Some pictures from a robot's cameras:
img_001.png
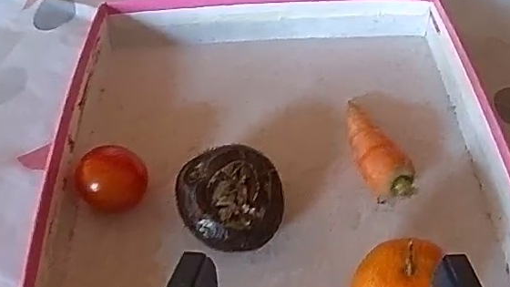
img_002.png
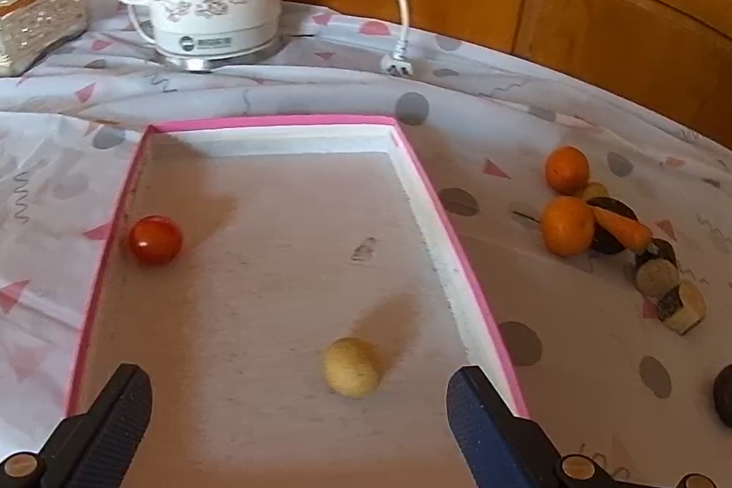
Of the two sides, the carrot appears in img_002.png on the right.
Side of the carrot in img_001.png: right.
